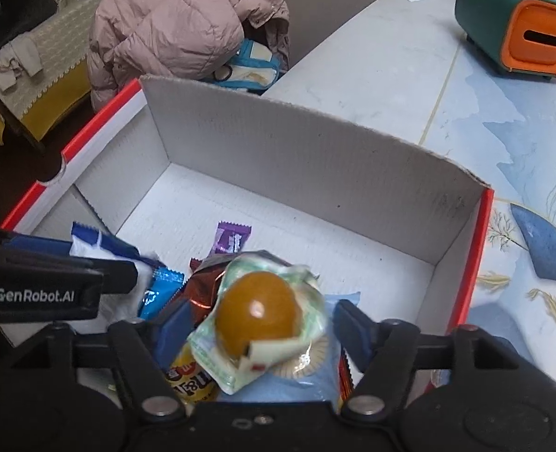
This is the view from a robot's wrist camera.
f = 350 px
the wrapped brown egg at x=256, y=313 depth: 12.9 centimetres
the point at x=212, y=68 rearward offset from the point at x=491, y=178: 46.7 centimetres
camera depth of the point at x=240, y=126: 25.3 centimetres
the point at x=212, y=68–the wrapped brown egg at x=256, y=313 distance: 78.6 centimetres
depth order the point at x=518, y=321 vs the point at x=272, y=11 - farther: the point at x=272, y=11
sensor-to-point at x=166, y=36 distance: 70.2 centimetres
